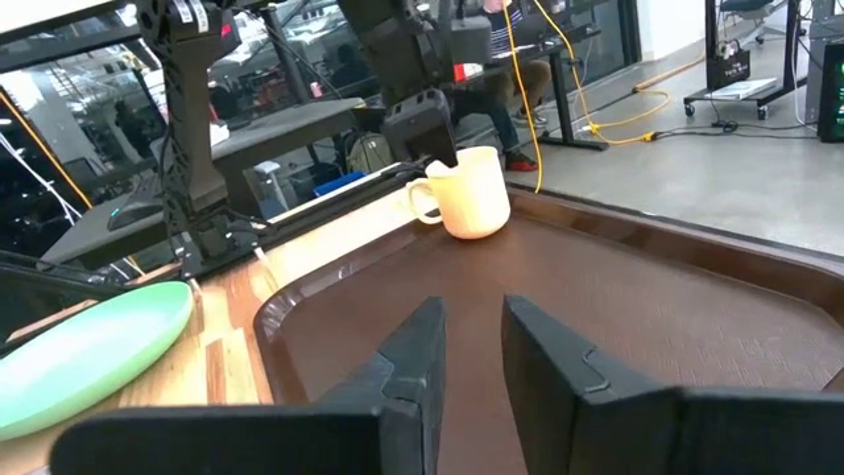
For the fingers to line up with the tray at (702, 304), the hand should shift 7.5 in right.
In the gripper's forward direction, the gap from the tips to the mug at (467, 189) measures 14.7 in.
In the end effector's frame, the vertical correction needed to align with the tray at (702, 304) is 3.9 in down.
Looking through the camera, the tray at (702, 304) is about 12.3 in away.
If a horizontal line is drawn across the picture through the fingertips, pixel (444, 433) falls below it.
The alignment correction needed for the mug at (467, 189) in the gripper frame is 1.2 in right and 2.4 in down.
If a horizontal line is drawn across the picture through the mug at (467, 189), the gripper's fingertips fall below it.
